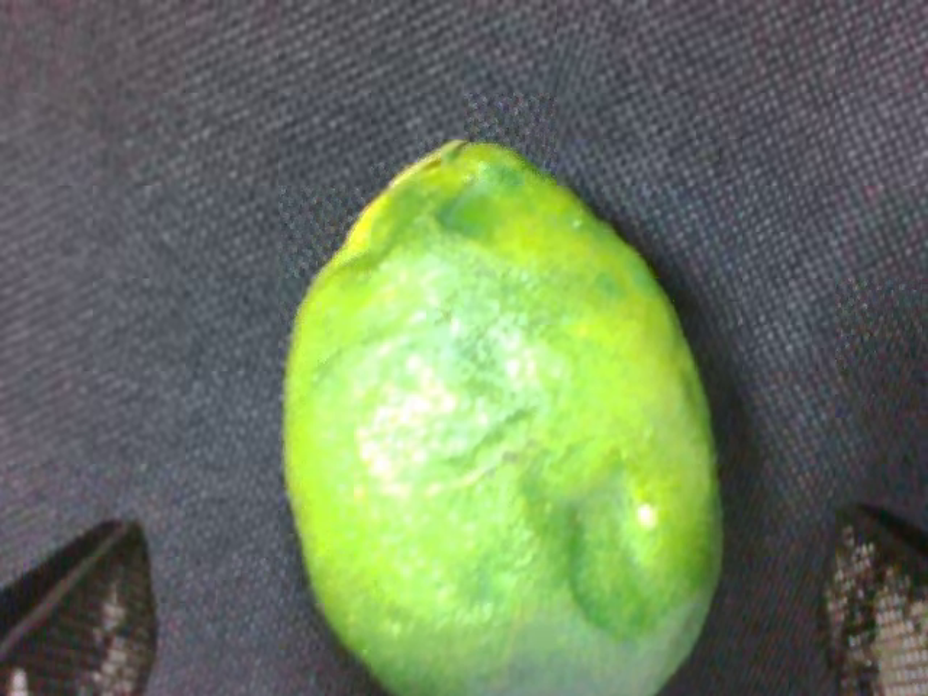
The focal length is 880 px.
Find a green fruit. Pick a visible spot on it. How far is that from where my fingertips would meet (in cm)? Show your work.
Where the fingertips would meet: at (485, 569), depth ≈ 12.0 cm
Green fruit: at (500, 457), depth ≈ 10.8 cm
Ahead = object depth - fingertip depth = 10.8 - 12.0 = -1.2 cm
Right of the fingertips ≈ 0.2 cm
Down from the fingertips ≈ -1.7 cm
Total distance = sqrt(ahead^2 + right^2 + down^2) = sqrt((-1.2)^2 + 0.2^2 + (-1.7)^2) = 2.1 cm
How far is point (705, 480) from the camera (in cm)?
12.5
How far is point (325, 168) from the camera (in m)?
0.15
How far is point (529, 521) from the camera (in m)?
0.11
